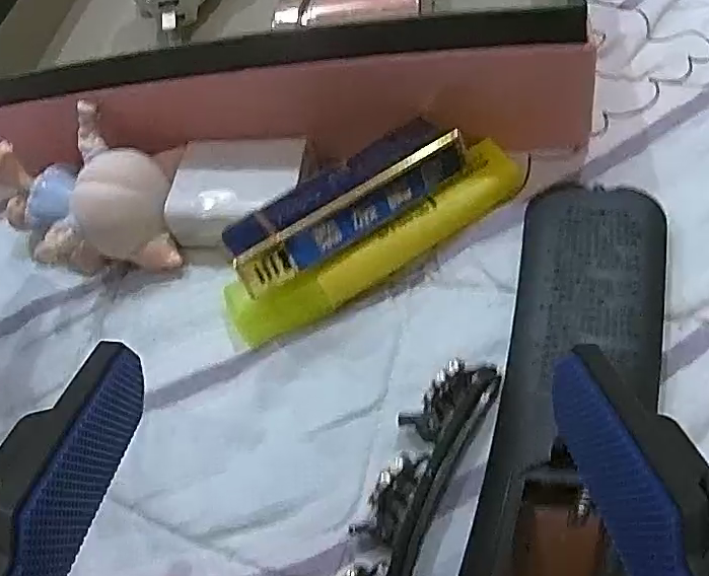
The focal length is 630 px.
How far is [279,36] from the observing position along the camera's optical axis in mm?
181

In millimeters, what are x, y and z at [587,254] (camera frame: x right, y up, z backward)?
(68, 8, -174)

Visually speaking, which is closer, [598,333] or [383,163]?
[598,333]

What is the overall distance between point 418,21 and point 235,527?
6.15 inches

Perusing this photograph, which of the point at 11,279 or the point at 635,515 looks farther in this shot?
the point at 11,279

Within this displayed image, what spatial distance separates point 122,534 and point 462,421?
108 millimetres

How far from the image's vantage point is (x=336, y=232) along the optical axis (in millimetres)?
185

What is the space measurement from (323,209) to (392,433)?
0.068 meters

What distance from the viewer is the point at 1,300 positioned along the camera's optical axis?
0.754 ft

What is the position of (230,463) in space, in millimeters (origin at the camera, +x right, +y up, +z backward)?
(-36, -53, -179)

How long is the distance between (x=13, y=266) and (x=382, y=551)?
7.40 inches

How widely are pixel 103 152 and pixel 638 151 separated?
19.1 cm

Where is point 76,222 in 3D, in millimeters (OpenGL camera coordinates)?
(-98, 21, -206)

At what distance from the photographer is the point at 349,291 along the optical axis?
0.193 m

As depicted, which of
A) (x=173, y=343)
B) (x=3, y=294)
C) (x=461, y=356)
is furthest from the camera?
(x=3, y=294)

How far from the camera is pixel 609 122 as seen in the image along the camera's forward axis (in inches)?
8.10

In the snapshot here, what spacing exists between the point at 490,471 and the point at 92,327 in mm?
146

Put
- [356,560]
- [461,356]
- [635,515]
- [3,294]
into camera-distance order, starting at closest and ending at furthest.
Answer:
[635,515], [356,560], [461,356], [3,294]

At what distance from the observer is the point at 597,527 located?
0.449ft

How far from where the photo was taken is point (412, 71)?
0.606ft

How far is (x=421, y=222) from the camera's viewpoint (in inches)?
7.61

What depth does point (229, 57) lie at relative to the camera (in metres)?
0.190

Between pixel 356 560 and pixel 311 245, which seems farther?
pixel 311 245
